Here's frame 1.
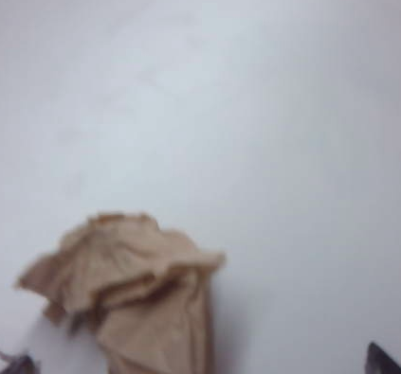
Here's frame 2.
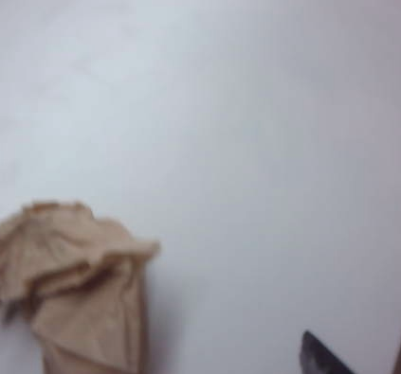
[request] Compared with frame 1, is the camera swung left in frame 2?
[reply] no
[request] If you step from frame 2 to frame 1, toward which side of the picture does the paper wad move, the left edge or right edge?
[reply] right edge
